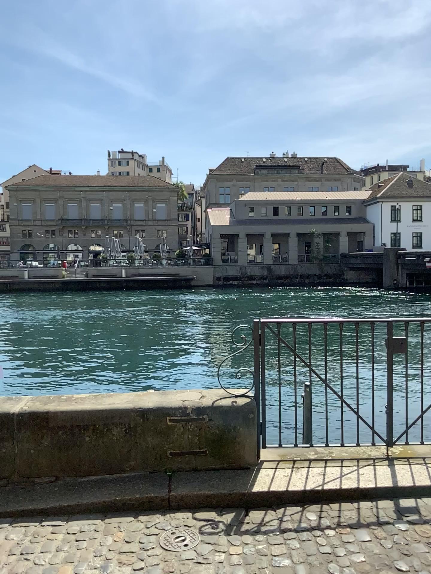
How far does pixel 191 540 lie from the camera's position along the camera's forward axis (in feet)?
8.65

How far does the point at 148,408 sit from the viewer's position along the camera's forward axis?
135 inches

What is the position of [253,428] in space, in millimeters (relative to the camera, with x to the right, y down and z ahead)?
(271, 1039, 3471)

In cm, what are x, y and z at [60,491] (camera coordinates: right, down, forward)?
(-104, 138, 320)

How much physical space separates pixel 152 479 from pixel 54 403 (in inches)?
34.7

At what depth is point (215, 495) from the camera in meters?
3.07

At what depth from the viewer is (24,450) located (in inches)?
132

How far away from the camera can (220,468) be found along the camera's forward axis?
3406 millimetres

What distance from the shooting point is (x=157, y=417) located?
3.42 meters

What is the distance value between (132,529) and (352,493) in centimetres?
139

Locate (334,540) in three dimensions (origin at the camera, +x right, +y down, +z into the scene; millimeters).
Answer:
(642, 1389, 2600)

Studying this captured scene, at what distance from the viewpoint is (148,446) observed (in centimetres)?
341

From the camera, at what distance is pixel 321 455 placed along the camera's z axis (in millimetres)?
3596

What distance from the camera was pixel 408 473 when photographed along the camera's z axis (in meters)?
3.22
